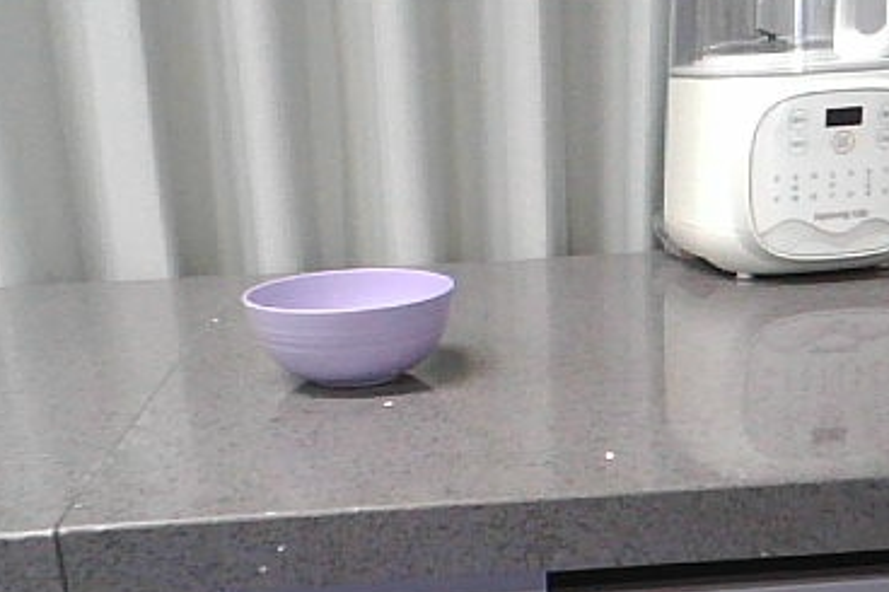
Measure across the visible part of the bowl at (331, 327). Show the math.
Real span ≈ 11.5 cm
Edge pixels: (252, 327), (443, 327)
Apparent span = 443 - 252 = 191 px
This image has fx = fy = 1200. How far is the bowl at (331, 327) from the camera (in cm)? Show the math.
Depth = focal length × real span / apparent span = 1200 × 11.5 / 191 = 72.3 cm
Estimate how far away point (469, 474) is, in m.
0.589
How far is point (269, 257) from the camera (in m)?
1.157
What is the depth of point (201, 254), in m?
1.167
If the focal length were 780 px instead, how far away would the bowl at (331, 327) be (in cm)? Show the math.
Depth = focal length × real span / apparent span = 780 × 11.5 / 191 = 47.0 cm
